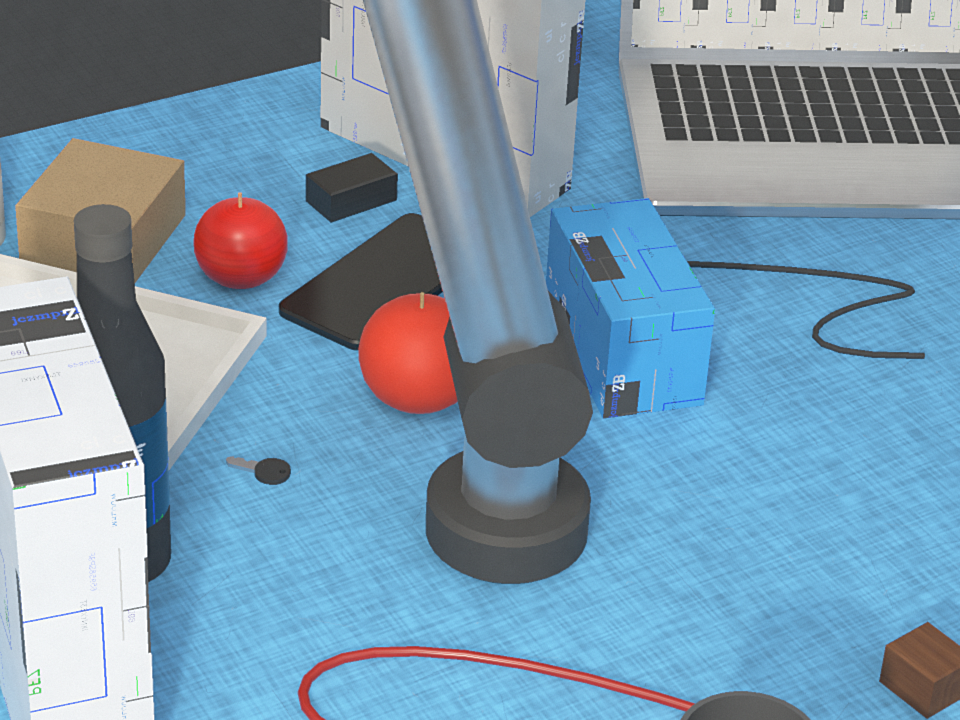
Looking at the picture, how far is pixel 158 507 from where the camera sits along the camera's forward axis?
4.725 ft

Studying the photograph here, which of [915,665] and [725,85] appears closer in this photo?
[915,665]

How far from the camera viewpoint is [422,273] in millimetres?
1716

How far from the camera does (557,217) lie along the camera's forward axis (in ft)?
5.427

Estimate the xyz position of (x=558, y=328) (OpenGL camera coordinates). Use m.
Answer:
(0.044, 0.018, -1.430)

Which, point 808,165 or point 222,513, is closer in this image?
point 222,513

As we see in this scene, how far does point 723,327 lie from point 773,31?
0.356 m

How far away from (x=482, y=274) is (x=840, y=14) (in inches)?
27.12

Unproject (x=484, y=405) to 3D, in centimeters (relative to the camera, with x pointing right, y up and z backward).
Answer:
(0.2, -2.5, -140.2)

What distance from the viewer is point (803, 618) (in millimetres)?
1464

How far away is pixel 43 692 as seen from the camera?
4.152ft

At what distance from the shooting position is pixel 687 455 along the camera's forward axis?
158.2cm

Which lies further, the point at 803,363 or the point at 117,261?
the point at 803,363

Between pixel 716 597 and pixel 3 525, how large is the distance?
43.7 cm

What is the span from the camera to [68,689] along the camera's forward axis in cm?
127.0

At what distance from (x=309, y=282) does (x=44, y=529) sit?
520mm

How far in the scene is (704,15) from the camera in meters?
1.952

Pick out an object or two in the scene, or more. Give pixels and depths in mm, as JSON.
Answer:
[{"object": "block", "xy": [923, 669], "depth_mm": 1389}]
